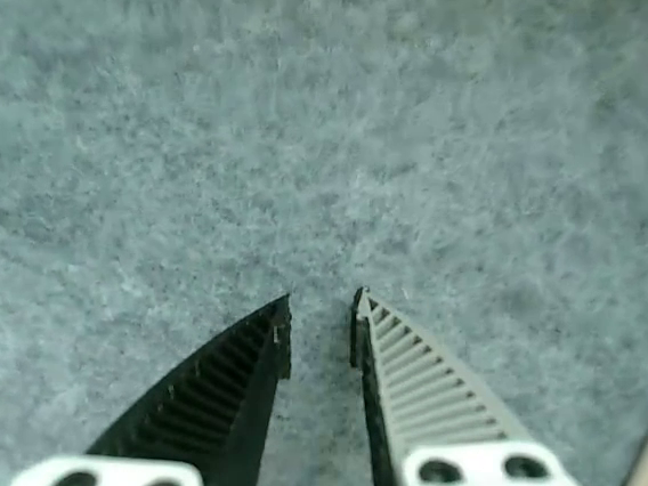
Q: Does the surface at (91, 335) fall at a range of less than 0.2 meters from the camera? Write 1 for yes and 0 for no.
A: 1
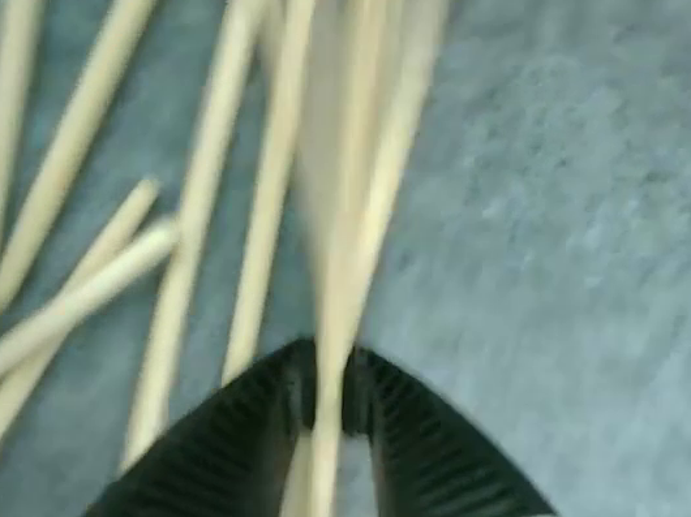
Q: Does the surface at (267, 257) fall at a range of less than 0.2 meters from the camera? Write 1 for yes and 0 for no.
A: 1
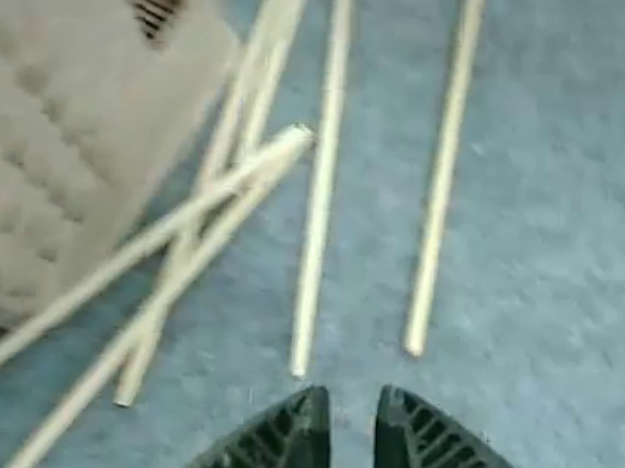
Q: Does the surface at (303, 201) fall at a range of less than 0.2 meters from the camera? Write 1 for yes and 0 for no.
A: 0
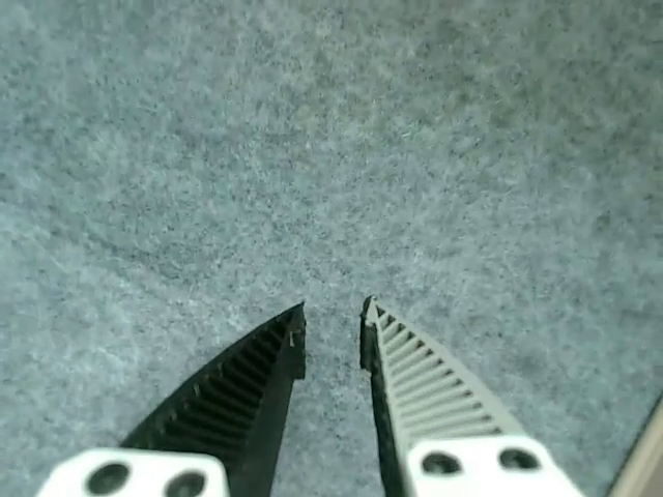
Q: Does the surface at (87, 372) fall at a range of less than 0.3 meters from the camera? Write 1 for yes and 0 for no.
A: 1
